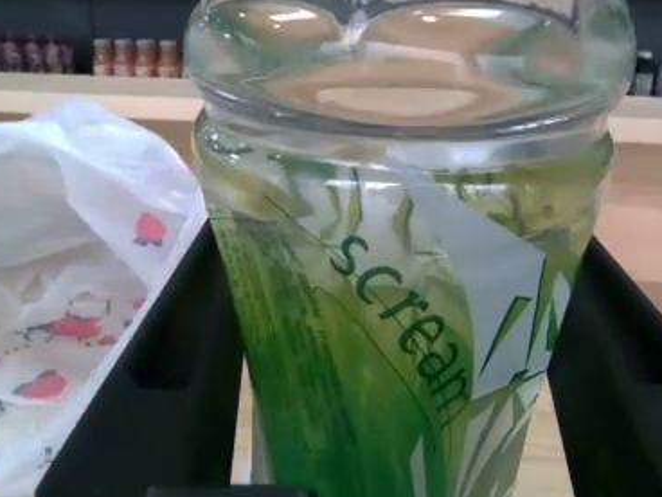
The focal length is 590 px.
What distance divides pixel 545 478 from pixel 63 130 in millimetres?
406

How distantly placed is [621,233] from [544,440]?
0.279 m

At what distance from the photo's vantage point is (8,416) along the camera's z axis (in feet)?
1.343

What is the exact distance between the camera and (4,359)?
1.549 ft

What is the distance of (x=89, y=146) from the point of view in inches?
16.87

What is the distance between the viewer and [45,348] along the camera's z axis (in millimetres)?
485

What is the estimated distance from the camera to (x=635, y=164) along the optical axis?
21.30 inches

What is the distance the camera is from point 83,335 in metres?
0.501

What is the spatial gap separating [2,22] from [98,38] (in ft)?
1.005

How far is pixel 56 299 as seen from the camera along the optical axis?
0.544 m

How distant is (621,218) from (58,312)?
53.8 cm

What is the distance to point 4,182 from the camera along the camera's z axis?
1.553ft

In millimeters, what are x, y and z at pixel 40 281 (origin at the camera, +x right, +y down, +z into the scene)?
(-271, 31, 557)

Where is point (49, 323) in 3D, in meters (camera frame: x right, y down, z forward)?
(-0.245, 0.065, 0.519)
